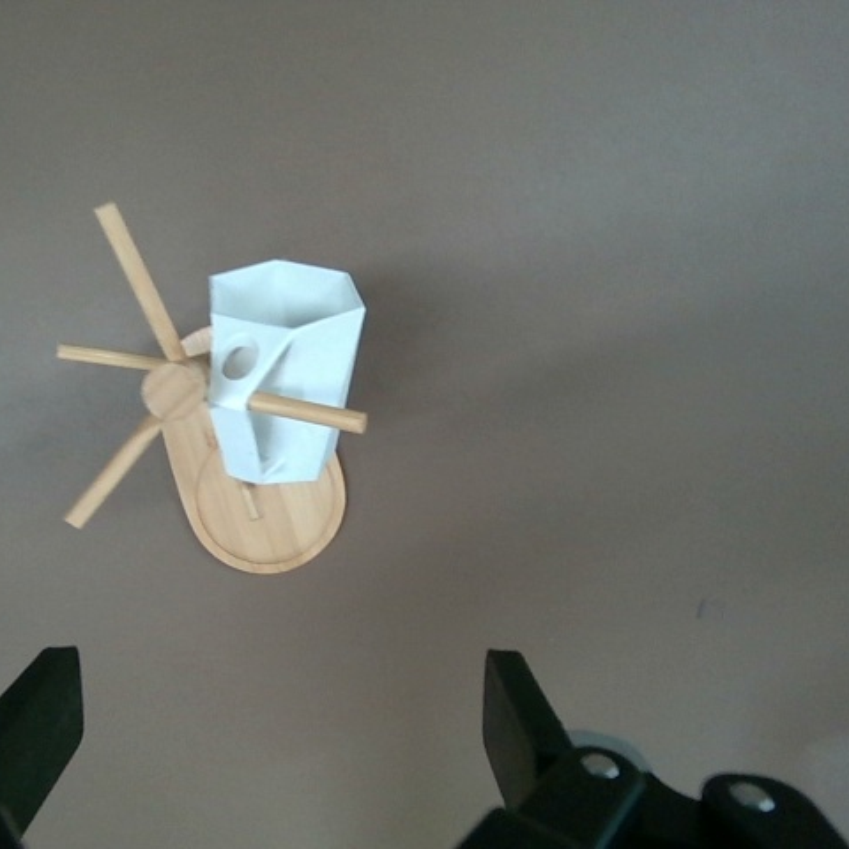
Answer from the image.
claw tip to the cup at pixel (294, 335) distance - 8 in
